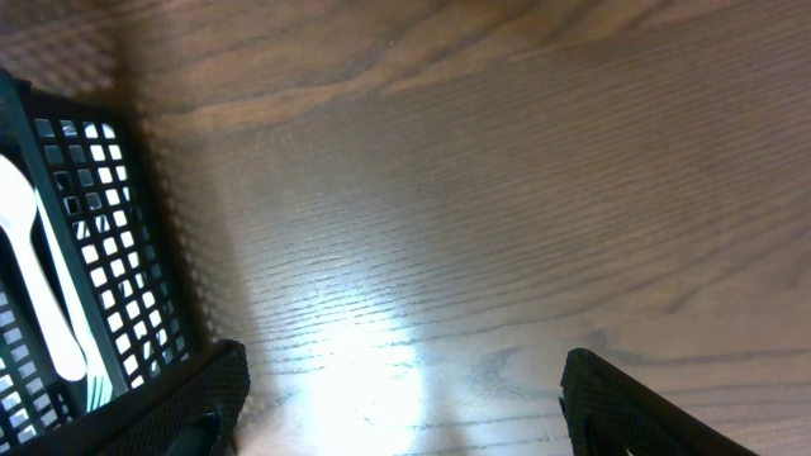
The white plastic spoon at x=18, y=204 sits 252 millimeters from the camera.
